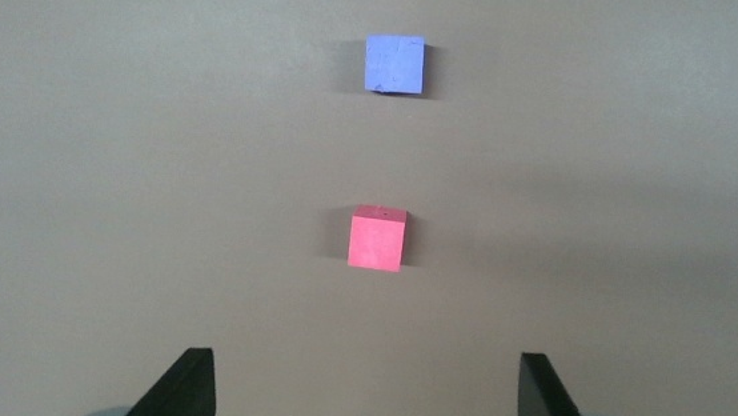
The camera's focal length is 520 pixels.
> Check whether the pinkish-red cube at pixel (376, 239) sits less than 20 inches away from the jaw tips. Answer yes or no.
yes
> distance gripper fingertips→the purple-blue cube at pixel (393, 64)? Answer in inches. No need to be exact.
17 inches
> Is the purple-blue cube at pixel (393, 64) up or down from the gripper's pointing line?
up
